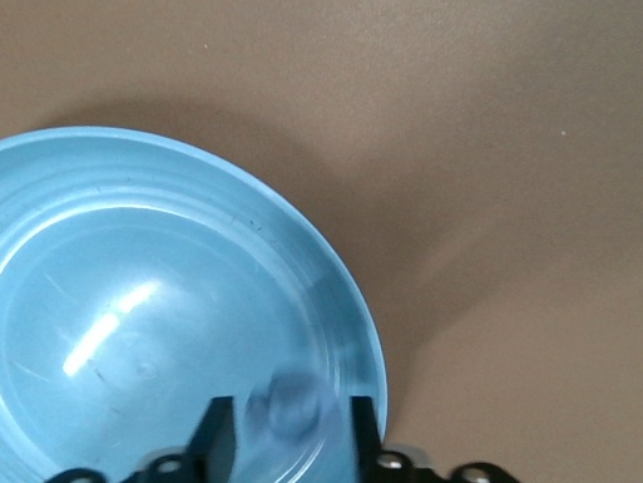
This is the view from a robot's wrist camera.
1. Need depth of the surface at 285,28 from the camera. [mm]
169 mm or so.
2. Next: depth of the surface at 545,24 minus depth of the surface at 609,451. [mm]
Something like -42 mm.
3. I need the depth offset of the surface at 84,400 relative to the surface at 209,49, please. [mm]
By about 36 mm.
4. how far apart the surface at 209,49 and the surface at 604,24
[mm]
Around 136 mm.
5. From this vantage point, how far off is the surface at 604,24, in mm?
Somewhere near 164 mm.
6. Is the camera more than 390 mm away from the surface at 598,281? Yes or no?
No.
